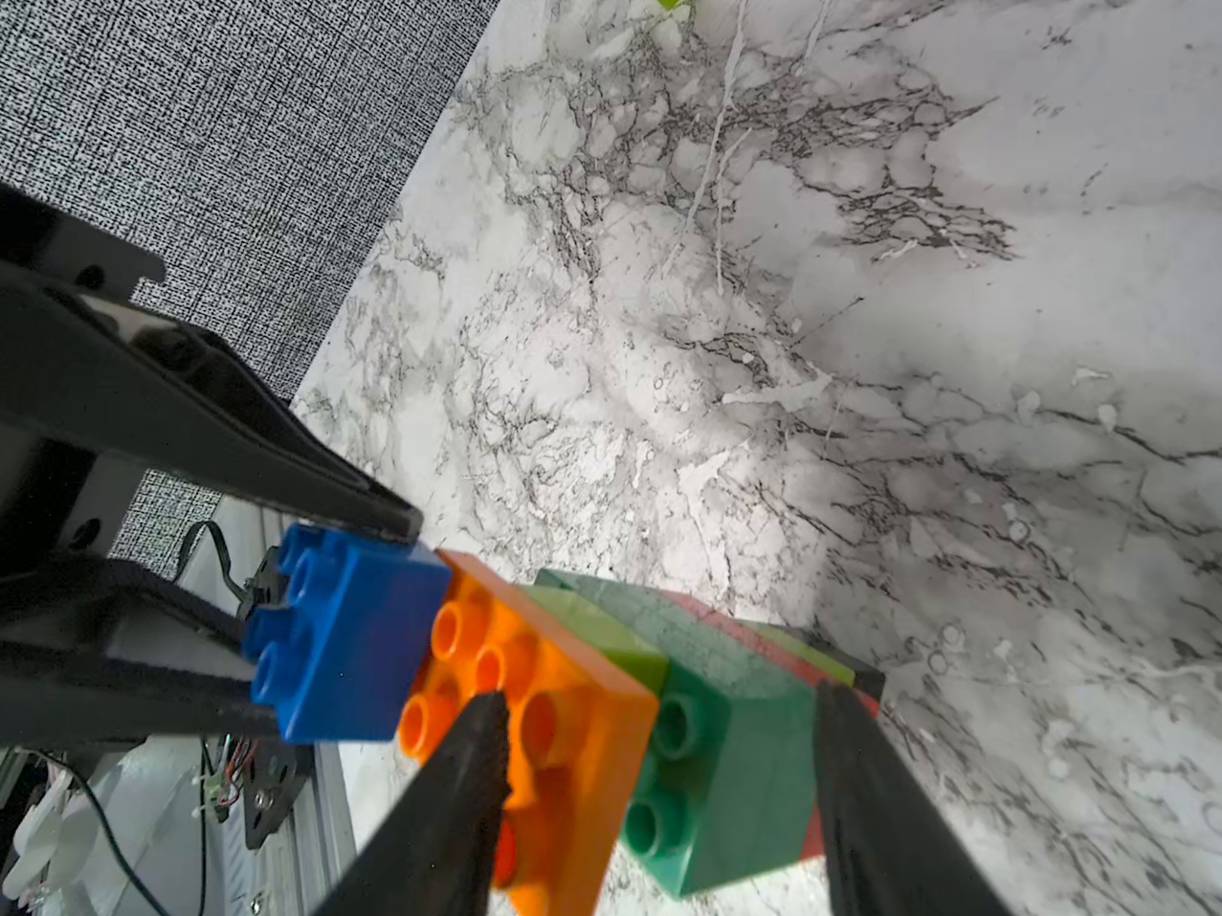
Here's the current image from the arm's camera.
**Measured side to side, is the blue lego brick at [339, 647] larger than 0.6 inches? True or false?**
True.

